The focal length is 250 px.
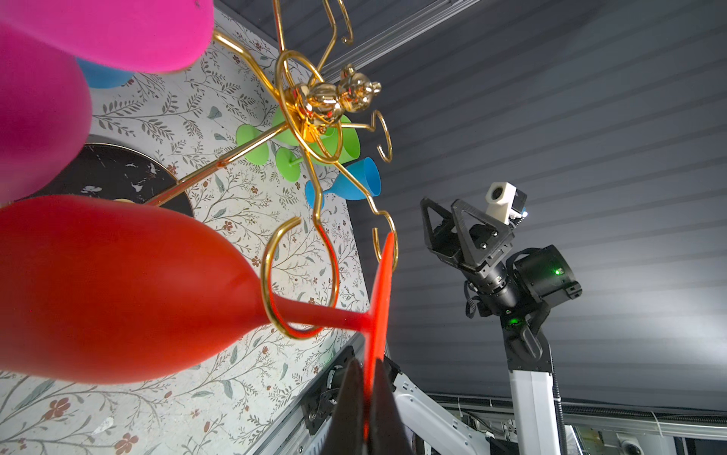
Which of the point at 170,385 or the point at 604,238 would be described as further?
the point at 604,238

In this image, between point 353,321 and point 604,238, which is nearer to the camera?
point 353,321

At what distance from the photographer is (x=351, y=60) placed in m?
0.781

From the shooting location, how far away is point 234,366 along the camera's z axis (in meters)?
0.385

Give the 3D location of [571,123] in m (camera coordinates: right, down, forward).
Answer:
(0.481, -0.224, 0.588)

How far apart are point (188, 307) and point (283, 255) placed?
42.5 centimetres

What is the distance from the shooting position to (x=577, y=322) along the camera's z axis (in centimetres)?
62.5

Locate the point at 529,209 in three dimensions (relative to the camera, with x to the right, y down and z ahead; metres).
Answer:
(0.418, -0.041, 0.641)

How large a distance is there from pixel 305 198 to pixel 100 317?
534 millimetres

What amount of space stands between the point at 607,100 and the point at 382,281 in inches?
29.52

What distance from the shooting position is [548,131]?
1.991 feet

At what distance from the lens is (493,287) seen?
37.1 cm

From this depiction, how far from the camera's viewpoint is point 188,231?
113 mm

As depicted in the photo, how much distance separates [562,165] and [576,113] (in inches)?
4.37

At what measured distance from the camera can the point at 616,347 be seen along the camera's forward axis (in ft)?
1.962

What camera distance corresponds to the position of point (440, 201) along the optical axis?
73.2cm

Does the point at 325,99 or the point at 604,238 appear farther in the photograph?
the point at 604,238
